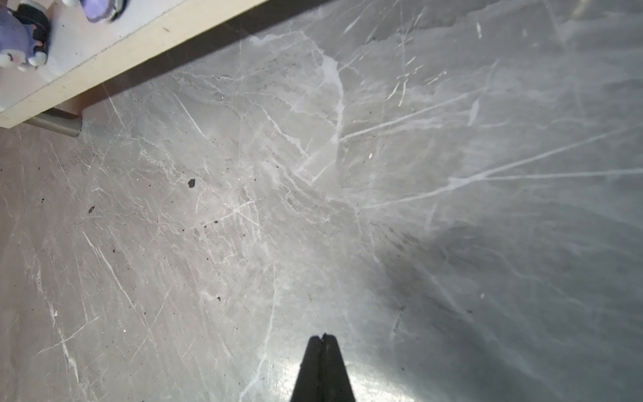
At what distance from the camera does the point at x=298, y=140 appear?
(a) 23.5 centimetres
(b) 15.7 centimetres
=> (b)
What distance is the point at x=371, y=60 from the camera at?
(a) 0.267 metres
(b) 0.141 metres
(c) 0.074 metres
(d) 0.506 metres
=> (b)
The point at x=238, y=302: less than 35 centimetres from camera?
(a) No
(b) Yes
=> (b)
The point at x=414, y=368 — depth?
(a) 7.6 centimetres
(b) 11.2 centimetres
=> (b)
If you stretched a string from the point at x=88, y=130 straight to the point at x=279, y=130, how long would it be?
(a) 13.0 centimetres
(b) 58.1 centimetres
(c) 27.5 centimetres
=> (c)
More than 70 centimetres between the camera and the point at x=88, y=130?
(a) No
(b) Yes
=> (a)
